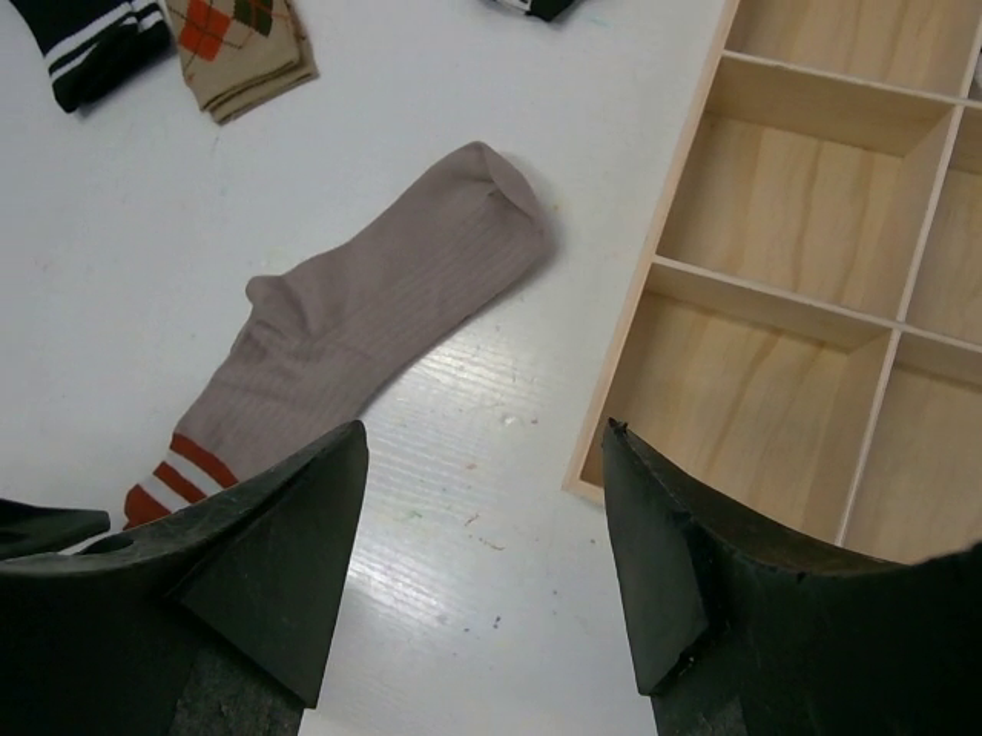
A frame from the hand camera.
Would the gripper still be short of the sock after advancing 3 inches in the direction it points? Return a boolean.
True
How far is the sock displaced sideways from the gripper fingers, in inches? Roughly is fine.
Left 3 inches.
